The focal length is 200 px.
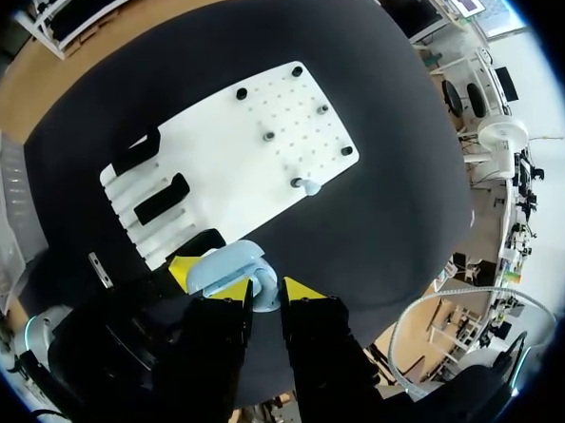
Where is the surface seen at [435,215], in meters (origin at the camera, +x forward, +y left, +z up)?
(0.322, -0.309, -0.009)

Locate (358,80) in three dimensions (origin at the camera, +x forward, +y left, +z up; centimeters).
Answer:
(24.7, -11.9, 20.2)

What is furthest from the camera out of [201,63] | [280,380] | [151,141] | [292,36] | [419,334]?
[419,334]

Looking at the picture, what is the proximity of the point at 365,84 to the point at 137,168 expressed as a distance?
0.339 metres

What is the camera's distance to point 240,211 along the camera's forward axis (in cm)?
21.6

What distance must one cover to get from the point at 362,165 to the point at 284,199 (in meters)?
0.123

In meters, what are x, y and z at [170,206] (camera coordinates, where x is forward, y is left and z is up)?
(0.181, 0.112, 0.004)

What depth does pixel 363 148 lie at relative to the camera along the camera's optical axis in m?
0.258

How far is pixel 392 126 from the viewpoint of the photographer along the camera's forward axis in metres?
0.271

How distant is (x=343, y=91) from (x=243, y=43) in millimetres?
158

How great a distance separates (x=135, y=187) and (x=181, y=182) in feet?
0.244

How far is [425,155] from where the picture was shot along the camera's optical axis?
300 millimetres

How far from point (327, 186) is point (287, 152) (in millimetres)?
66

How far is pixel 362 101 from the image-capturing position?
252mm

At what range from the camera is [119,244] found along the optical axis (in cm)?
18.3

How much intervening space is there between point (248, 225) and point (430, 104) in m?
0.447

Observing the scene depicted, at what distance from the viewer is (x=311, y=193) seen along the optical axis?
20.5 centimetres

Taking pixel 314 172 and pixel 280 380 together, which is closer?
pixel 314 172

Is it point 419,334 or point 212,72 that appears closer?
point 212,72

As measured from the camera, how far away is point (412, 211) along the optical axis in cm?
29.8

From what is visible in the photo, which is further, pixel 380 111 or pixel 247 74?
pixel 380 111

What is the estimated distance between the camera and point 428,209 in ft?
1.026

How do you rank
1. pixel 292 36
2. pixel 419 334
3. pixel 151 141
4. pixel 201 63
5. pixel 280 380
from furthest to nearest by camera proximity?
pixel 419 334 → pixel 280 380 → pixel 292 36 → pixel 201 63 → pixel 151 141
